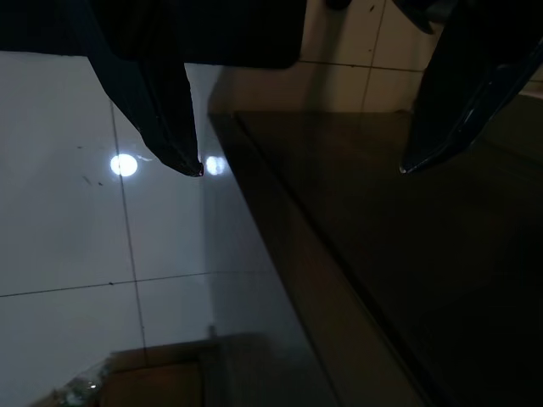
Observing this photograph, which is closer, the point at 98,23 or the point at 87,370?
the point at 98,23

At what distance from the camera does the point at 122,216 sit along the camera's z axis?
745 millimetres

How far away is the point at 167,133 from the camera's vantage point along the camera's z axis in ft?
0.28

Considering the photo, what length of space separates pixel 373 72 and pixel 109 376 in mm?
1039

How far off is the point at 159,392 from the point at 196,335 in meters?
0.17

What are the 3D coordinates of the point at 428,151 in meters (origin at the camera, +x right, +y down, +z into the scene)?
(0.047, -0.016, 0.099)

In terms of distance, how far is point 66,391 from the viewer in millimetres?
852

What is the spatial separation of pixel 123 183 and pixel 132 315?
1.117 feet

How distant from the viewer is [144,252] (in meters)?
0.78

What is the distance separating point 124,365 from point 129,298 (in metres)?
0.24

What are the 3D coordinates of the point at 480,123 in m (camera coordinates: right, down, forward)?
(0.051, -0.020, 0.081)

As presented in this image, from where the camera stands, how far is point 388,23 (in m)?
0.75

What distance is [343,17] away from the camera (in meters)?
0.73

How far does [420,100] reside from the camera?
0.10 m

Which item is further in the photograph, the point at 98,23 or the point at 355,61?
the point at 355,61

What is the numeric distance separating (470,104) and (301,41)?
73.2cm

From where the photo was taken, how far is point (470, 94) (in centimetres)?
7.8

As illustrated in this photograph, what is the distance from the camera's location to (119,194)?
72.6 centimetres

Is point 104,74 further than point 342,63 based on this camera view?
No

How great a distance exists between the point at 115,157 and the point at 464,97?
72.0 centimetres

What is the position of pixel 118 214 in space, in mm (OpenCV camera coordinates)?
(-337, 21, 741)
